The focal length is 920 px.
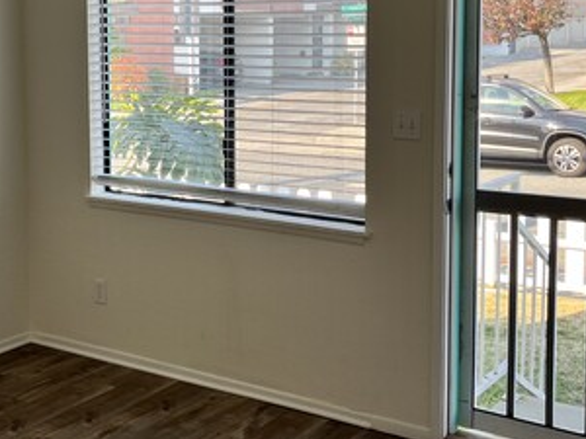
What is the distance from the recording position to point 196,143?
13.6 feet

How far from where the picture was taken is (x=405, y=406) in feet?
12.3

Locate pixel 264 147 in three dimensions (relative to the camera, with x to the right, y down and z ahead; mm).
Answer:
(-123, -313, 3954)

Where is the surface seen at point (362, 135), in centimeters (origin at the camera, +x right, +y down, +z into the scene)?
(27, -34, 369)

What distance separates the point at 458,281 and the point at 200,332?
1.23 meters

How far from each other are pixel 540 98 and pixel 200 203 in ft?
5.21

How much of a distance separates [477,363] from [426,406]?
26 centimetres

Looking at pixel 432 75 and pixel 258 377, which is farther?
pixel 258 377

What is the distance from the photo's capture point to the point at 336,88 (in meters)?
3.72

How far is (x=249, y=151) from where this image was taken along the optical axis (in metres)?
4.00

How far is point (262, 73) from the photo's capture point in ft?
12.8

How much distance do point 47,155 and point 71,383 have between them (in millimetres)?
1131

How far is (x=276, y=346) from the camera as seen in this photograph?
4.02 metres

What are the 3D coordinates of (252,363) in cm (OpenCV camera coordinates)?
(-18, 62, 410)

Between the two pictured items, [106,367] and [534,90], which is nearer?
[534,90]

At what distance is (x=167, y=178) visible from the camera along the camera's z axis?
427 cm

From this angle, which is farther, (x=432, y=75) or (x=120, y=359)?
(x=120, y=359)

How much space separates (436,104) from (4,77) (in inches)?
85.8

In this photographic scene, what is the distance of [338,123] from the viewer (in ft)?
12.3

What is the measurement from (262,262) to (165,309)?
600mm

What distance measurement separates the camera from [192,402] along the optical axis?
4.04 meters
